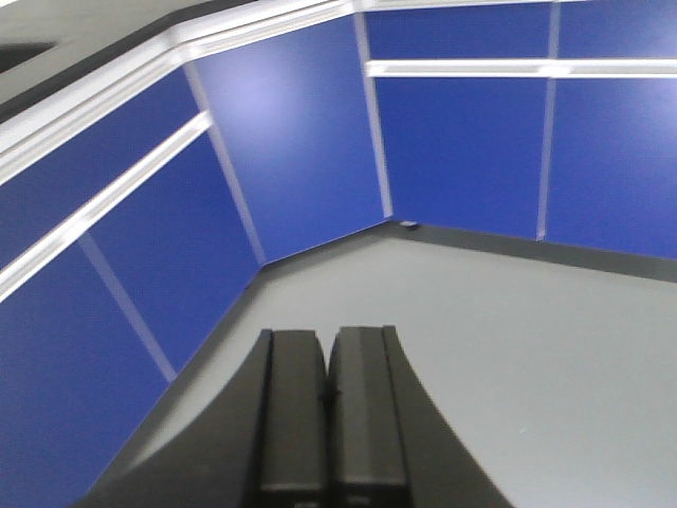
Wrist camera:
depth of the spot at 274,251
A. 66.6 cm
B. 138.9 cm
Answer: B.
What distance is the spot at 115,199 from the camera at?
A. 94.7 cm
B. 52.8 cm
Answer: A.
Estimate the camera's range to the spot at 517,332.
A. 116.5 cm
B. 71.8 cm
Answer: A.
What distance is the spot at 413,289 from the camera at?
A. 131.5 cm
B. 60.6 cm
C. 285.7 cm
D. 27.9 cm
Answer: A.
